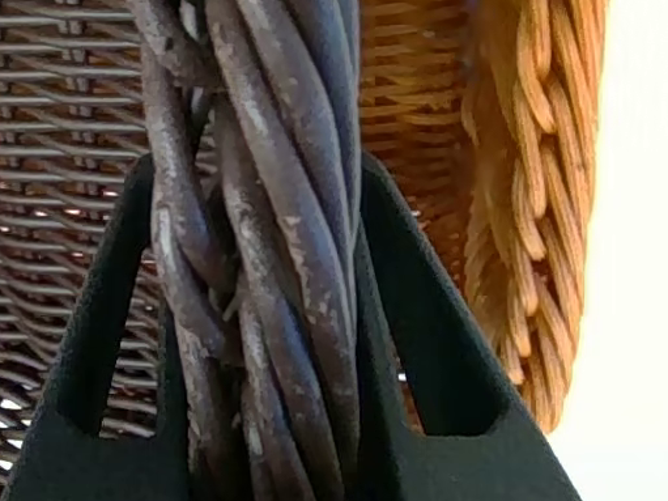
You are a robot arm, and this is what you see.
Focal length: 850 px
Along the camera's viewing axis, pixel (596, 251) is 276 mm out.
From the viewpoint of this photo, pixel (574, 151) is 190 mm away.
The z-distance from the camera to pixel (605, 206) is 269 mm.
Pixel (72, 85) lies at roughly 201 mm from the camera.
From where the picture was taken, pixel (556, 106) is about 185 mm away.
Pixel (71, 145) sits 207 mm from the camera.
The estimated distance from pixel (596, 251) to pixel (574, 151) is 94 mm.
